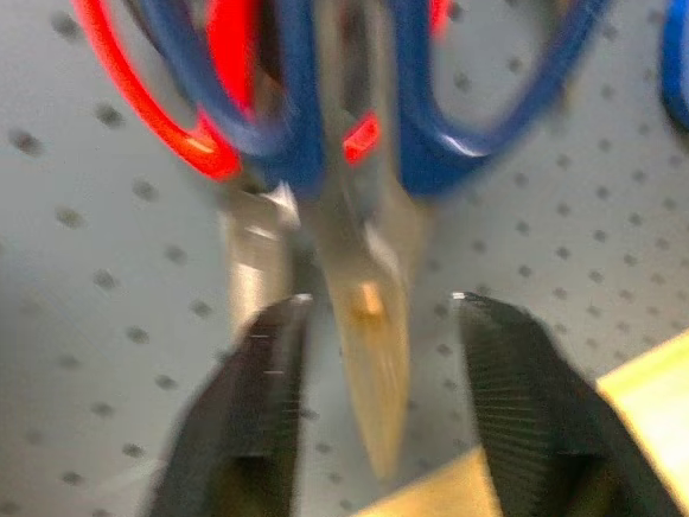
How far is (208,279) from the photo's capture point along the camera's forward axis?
0.171 m

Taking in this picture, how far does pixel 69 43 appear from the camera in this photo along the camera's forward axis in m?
0.127

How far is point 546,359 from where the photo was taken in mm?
75

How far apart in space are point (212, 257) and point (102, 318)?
0.044 metres

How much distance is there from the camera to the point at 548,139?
203 millimetres

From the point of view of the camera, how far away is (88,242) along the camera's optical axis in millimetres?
150

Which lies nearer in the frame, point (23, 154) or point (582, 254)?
point (23, 154)

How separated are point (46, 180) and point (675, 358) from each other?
364mm

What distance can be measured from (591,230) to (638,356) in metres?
0.124

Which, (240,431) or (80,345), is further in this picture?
(80,345)

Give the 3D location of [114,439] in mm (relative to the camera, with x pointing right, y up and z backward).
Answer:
(-94, -74, -186)

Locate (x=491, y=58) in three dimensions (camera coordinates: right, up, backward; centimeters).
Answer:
(5.5, 7.5, -17.7)

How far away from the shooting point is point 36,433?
0.172 m

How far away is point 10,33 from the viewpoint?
12.2 centimetres

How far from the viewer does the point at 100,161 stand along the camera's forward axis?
0.142 metres

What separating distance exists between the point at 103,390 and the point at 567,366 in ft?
0.543

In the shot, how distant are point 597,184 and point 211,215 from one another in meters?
0.181

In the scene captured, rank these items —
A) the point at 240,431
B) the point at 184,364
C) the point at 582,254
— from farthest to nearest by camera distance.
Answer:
the point at 582,254 > the point at 184,364 > the point at 240,431

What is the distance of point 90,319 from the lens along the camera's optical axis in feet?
0.528

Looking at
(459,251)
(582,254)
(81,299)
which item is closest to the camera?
(81,299)

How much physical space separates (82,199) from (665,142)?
259 mm

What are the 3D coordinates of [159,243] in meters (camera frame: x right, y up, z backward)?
(-0.064, 0.005, -0.159)

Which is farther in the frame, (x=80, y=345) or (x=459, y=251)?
(x=459, y=251)
